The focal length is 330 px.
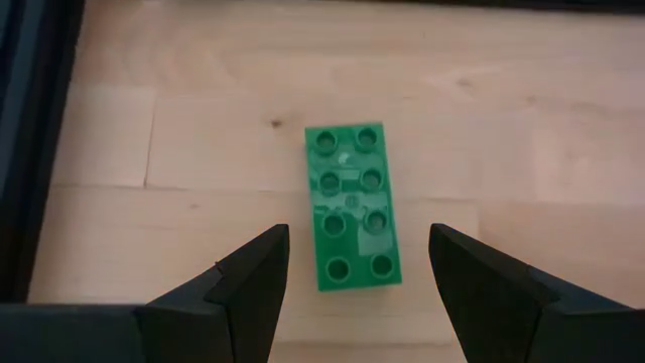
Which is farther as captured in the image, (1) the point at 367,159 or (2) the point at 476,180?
(2) the point at 476,180

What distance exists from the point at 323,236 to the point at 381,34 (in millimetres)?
110

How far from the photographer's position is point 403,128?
6.27 inches

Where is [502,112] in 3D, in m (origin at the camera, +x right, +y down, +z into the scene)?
(0.091, -0.037, 0.166)

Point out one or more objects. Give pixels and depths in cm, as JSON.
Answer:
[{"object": "green block", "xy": [348, 205], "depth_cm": 13.1}]

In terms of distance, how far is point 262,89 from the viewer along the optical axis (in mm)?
157

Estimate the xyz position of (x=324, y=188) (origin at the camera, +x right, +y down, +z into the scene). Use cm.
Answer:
(-0.1, 0.1, 13.3)

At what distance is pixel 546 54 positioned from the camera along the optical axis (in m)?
0.175

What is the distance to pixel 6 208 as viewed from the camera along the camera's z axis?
123mm

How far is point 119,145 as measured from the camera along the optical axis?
145mm

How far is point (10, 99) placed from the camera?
0.129 meters

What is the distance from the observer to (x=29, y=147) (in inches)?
5.11

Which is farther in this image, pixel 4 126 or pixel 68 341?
pixel 4 126

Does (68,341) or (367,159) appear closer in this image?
(68,341)

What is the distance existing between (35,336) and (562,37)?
237 millimetres

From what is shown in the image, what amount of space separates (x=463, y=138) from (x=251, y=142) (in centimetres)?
10.3

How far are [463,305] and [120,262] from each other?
0.133 meters

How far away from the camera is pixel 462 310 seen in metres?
0.078
